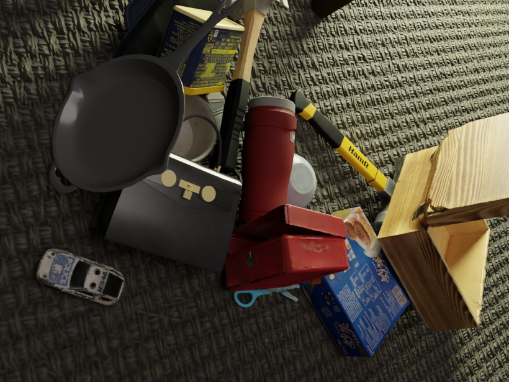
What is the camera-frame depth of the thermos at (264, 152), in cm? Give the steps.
Edge pixels: (268, 96), (261, 216)
Real span across the line of sight: about 19.0 cm
Span in pixels = sqrt((268 - 261)^2 + (216 - 96)^2) = 120 px
Focal length: about 570 px
Distance = focal length * real span / span in pixels = 570 * 19.0 / 120 = 90.2 cm
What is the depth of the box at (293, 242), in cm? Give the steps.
Edge pixels: (224, 261), (346, 248)
Real span across the line of sight: about 18.1 cm
Span in pixels = sqrt((346 - 224)^2 + (261 - 248)^2) = 123 px
Distance = focal length * real span / span in pixels = 570 * 18.1 / 123 = 83.9 cm
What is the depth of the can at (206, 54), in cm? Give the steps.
Edge pixels: (211, 12), (184, 93)
Real span across the line of sight: about 12.4 cm
Span in pixels = sqrt((211 - 184)^2 + (93 - 12)^2) = 85 px
Distance = focal length * real span / span in pixels = 570 * 12.4 / 85 = 83.2 cm
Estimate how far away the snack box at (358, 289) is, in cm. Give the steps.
Edge pixels: (332, 214), (392, 328)
Real span across the line of sight: about 22.2 cm
Span in pixels = sqrt((392 - 332)^2 + (328 - 214)^2) = 129 px
Distance = focal length * real span / span in pixels = 570 * 22.2 / 129 = 98.1 cm
